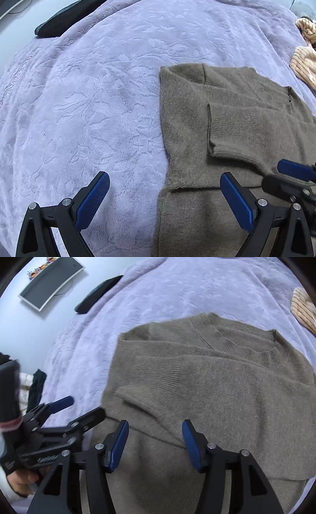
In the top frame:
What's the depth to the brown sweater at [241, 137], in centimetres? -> about 16.5 cm
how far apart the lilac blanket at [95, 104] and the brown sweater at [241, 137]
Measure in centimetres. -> about 21.0 cm
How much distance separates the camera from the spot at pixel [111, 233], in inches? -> about 4.8 in
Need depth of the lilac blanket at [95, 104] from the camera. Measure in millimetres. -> about 184 mm
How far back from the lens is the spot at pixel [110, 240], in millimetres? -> about 117 mm
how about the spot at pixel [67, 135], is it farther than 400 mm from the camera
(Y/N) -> N
